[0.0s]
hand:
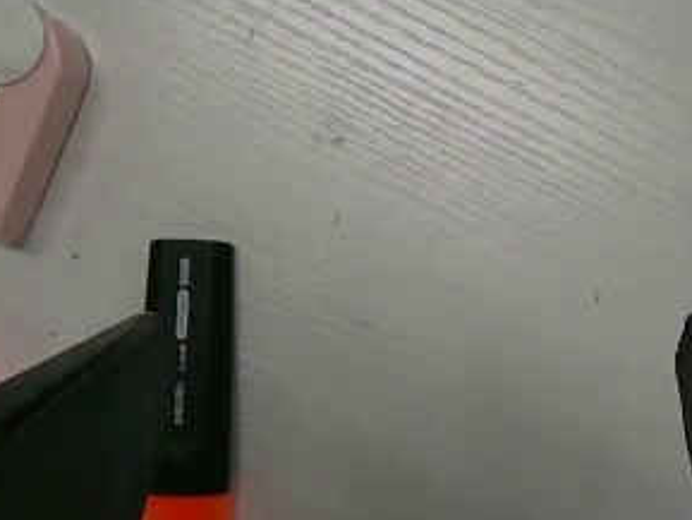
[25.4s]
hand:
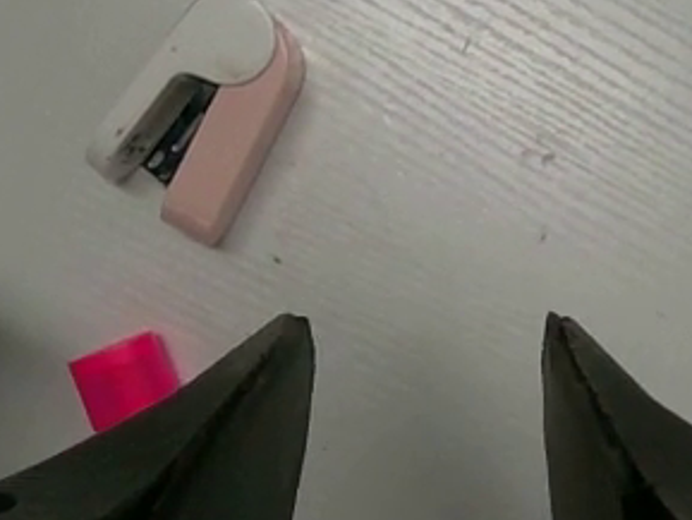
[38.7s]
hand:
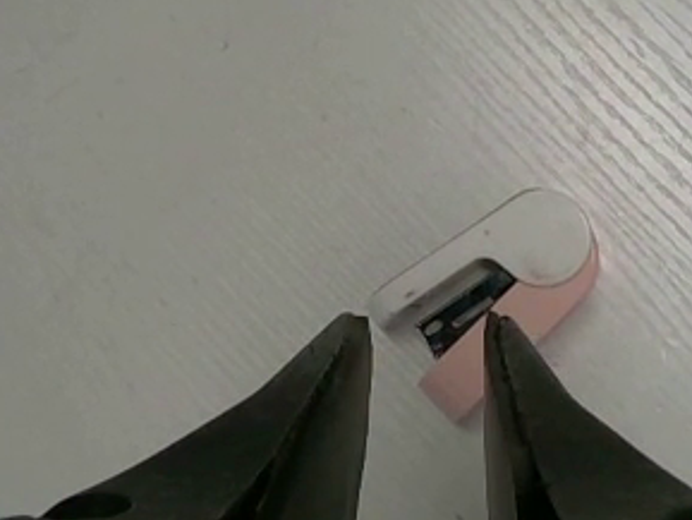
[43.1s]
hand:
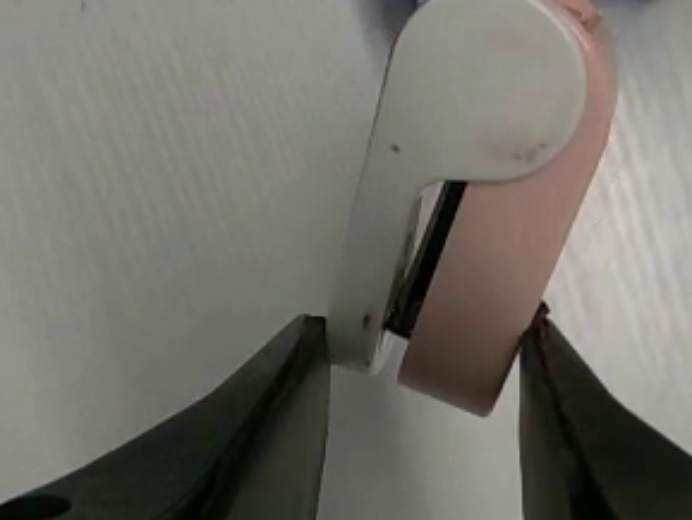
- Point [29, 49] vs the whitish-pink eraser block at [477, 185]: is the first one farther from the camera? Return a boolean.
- true
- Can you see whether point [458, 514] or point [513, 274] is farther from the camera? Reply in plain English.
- Of the two, point [458, 514] and point [513, 274], the farther is point [458, 514].
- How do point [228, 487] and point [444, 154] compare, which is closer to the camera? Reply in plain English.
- Of point [444, 154] and point [228, 487], the one nearer the lens is point [228, 487].
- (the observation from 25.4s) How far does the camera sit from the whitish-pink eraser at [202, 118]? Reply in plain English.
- By my estimate, the whitish-pink eraser at [202, 118] is 26.2 centimetres from the camera.
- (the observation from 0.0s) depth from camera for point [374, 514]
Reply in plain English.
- The range from the camera to point [374, 514] is 28.5 centimetres.
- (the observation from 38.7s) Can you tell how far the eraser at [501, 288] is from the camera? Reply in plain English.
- The eraser at [501, 288] appears at a camera distance of 25.3 centimetres.
